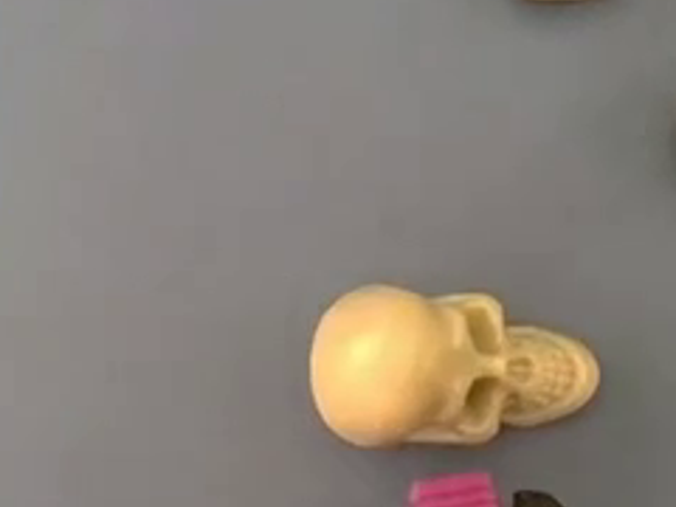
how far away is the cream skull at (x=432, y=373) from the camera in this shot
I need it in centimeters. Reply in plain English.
The camera is separated from the cream skull at (x=432, y=373) by 10 cm.
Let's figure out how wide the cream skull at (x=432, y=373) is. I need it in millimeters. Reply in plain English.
From the image, the width of the cream skull at (x=432, y=373) is estimated at 17 mm.
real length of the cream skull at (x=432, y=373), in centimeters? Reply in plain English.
Physically, the cream skull at (x=432, y=373) is about 4 cm in length.
